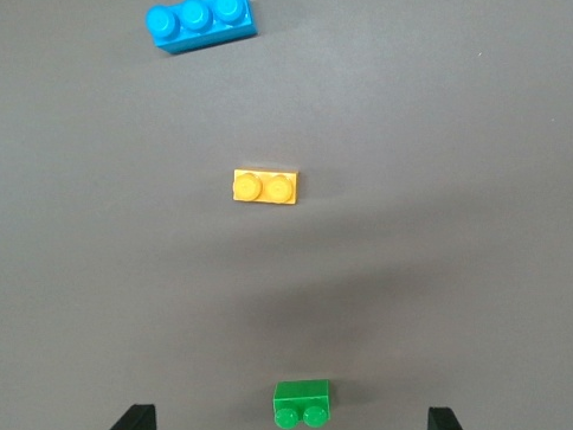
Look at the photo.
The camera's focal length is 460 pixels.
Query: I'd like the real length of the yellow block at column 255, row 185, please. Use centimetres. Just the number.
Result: 6
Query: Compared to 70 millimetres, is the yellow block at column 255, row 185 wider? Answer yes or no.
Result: no
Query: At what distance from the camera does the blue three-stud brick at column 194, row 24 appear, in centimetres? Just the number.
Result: 41
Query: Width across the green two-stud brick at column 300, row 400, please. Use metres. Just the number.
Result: 0.06
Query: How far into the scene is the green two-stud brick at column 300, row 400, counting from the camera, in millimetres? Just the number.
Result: 516
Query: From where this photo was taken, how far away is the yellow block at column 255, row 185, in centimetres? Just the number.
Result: 46
